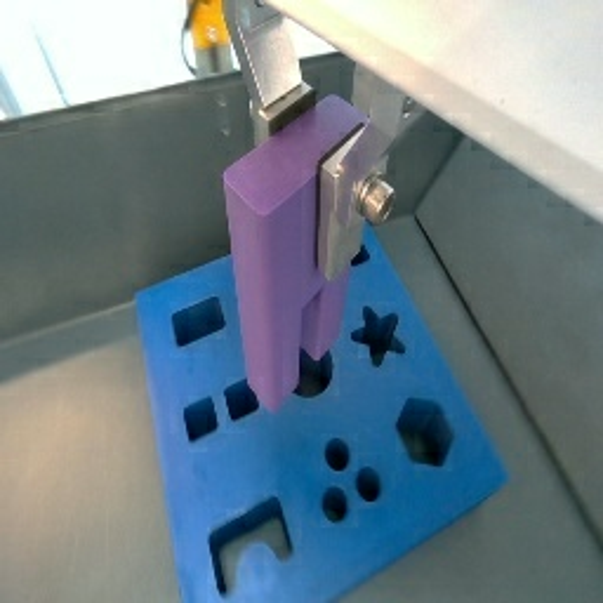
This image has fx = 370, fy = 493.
**Which is farther out, point (486, 194) or the block at (279, 260)?**
Point (486, 194).

**Which of point (474, 38) or point (163, 373) is the shorter distance from the camera?**
Point (474, 38).

**distance camera point (387, 559)
Use cm.**
~23.7 centimeters.

**Point (81, 573) is how far from the block at (279, 260) in cm?**
~26.9 centimeters.

**Can you tell me whether point (88, 236) or point (401, 262) is closer to the camera?**
Point (88, 236).

